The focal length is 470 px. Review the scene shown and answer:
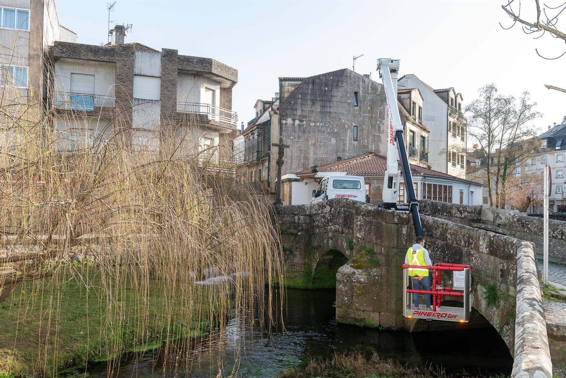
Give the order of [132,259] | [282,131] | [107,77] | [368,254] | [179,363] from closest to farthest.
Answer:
[132,259] → [179,363] → [368,254] → [107,77] → [282,131]

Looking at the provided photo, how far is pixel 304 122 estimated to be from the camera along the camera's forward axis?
2803cm

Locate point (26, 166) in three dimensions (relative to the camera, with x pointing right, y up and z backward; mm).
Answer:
(-2681, 233, -4965)

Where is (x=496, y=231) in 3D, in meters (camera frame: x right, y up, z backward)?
(5.16, -1.01, -11.46)

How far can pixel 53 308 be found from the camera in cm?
891

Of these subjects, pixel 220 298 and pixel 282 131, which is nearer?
pixel 220 298

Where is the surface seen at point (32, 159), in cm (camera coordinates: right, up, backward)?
(-266, 31, -505)

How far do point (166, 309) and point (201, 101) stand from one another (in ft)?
62.6

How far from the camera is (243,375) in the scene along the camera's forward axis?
26.4 feet

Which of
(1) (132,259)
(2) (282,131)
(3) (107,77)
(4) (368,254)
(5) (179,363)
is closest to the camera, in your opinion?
(1) (132,259)

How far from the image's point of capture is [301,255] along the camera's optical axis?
57.0ft

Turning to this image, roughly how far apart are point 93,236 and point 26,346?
158 inches

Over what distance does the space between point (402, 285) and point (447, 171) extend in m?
30.2

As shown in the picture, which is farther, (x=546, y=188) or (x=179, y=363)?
(x=179, y=363)

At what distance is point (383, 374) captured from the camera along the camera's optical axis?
27.7 feet

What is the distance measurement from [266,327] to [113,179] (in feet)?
24.4

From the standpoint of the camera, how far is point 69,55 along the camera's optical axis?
21.6m

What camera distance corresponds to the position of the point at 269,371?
843 centimetres

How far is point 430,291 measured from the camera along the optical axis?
836 centimetres

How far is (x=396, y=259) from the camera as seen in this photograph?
37.2 ft

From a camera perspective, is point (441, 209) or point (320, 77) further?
point (320, 77)

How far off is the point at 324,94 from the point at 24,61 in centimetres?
2330

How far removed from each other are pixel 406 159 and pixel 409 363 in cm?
499
